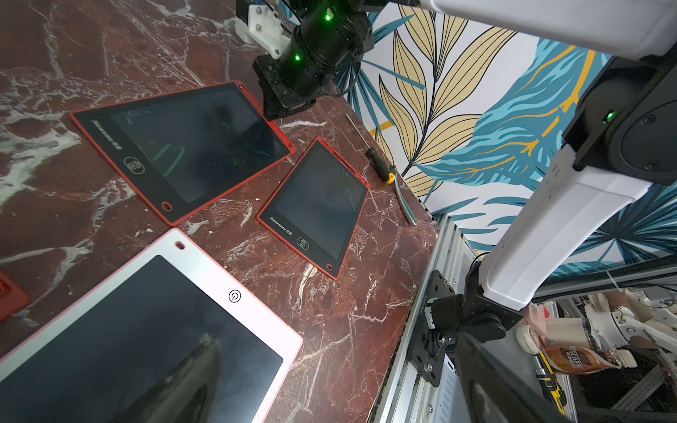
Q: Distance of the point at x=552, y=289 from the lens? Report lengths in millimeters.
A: 602 mm
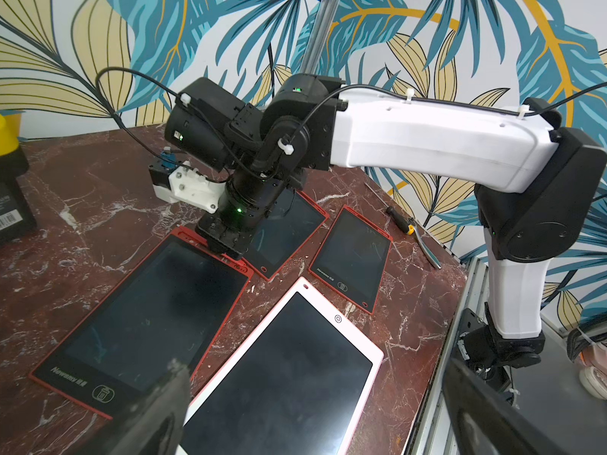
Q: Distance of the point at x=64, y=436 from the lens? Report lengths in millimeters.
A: 259 mm
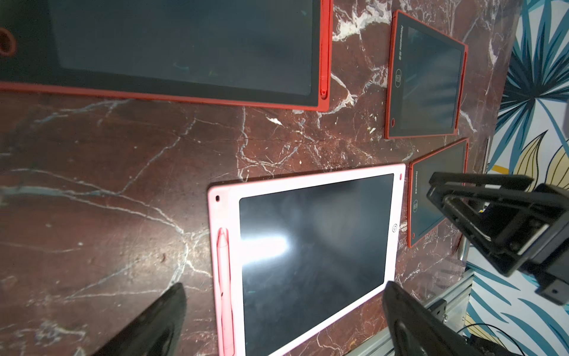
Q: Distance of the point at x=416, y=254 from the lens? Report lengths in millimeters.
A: 376 mm
